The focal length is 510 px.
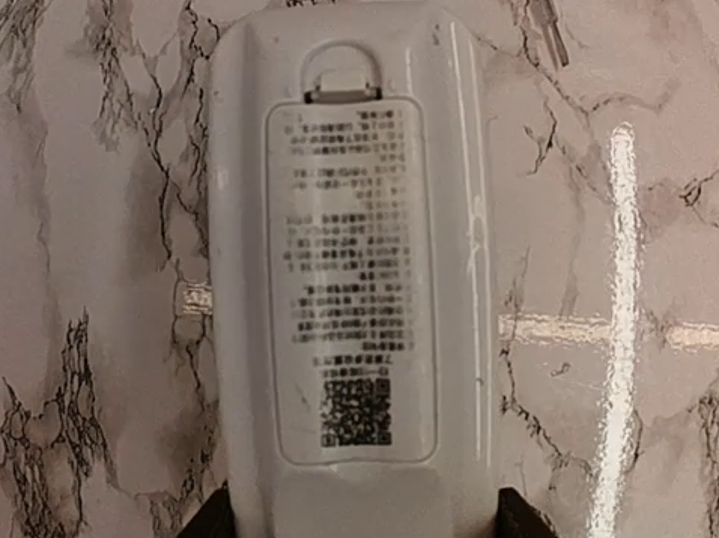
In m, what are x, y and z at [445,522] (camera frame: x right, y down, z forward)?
(0.014, 0.040, 0.074)

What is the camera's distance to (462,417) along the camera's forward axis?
0.074 m

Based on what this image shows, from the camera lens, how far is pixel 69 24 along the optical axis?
0.702ft

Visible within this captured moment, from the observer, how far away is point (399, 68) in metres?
0.076

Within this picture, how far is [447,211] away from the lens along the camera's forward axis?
0.246ft

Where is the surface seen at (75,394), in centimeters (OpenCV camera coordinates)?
(-12.1, 5.4, 19.0)

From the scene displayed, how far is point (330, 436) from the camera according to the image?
73 mm

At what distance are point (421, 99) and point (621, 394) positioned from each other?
0.156 m

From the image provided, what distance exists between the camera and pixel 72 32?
0.699ft

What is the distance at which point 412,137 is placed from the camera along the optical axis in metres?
0.075

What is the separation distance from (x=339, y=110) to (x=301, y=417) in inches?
1.84

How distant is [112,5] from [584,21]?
0.231 meters

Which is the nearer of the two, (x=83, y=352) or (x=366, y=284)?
(x=366, y=284)

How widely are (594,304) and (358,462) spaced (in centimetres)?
14.2

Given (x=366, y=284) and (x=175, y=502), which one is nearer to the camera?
(x=366, y=284)

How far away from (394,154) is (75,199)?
182 mm

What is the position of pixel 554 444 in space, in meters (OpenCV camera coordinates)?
(0.074, 0.067, 0.176)

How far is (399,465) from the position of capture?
7.3cm

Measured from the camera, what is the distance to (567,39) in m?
0.196

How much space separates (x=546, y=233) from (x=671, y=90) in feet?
0.316

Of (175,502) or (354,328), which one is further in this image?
(175,502)
